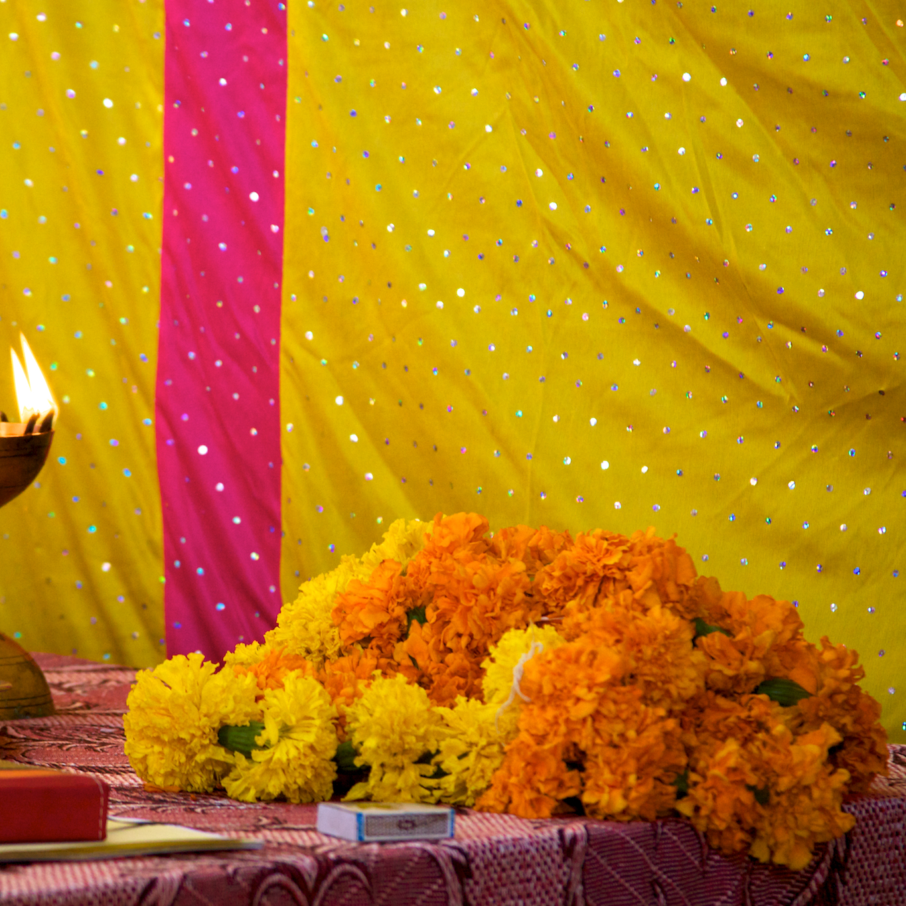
Query: In this image, is the yellow marigold flower at [184, 721] narrower than 0.02 m? (yes/no)
Result: no
Query: What distance separates the orange marigold flower at [847, 715] from the camera? Roughly is fine.
Result: roughly 0.83 m
Query: Say which is physically larger, the orange marigold flower at [847, 715] or the orange marigold garland at [527, 693].
Result: the orange marigold garland
